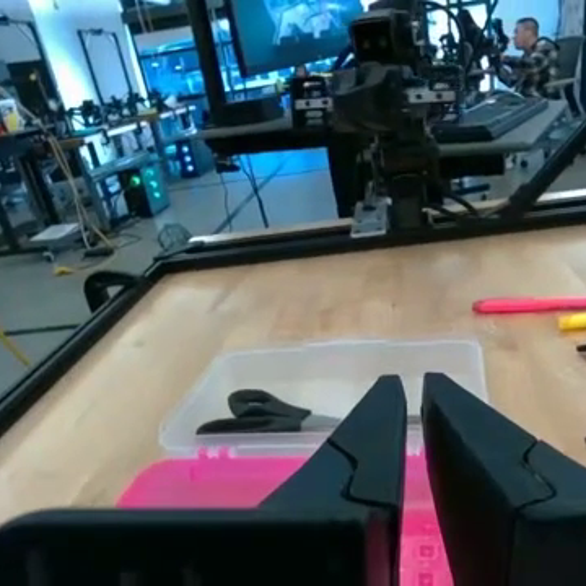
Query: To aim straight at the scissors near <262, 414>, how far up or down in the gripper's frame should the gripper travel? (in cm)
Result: Offset is 15.5cm down.
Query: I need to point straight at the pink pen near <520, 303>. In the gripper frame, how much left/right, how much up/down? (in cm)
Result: It's 14.5cm right and 12.5cm down.
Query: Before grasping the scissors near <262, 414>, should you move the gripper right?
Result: No.
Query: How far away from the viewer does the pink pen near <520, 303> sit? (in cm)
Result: Close to 51.5cm.
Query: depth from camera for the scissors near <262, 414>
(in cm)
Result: About 38.5cm from the camera.
